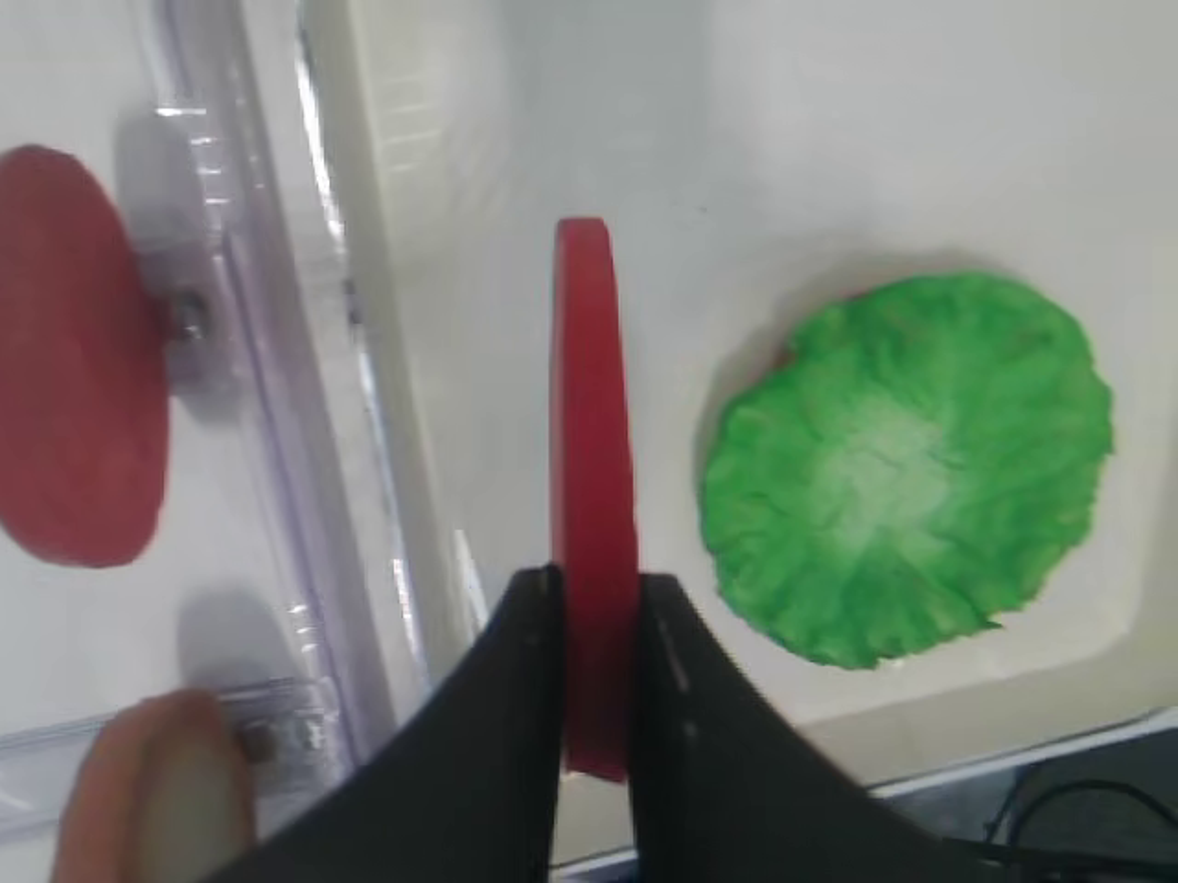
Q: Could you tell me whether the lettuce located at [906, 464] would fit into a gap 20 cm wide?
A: yes
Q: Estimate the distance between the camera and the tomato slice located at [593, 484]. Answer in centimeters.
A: The depth is 10.0 cm.
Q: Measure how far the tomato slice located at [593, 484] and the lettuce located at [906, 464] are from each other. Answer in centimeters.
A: Straight line: 17.3 cm.
